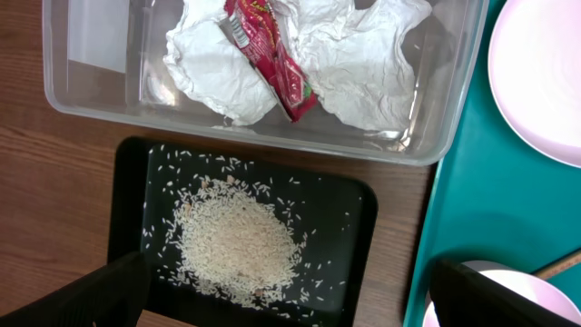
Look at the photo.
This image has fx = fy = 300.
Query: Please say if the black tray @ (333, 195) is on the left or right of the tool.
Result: Right
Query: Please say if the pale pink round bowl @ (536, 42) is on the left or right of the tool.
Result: Right
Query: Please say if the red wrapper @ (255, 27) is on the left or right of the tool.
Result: Left
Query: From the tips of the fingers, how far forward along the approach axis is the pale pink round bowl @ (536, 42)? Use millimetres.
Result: ~197 millimetres
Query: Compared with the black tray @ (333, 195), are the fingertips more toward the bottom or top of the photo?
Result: Bottom
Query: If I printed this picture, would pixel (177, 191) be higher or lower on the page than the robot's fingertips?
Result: Higher
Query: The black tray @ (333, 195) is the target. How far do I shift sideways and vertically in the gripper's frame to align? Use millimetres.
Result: 43 millimetres right, then 90 millimetres down
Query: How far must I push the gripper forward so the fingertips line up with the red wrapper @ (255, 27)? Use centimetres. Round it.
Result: ~23 centimetres
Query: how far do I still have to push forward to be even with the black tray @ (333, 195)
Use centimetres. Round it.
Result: ~19 centimetres
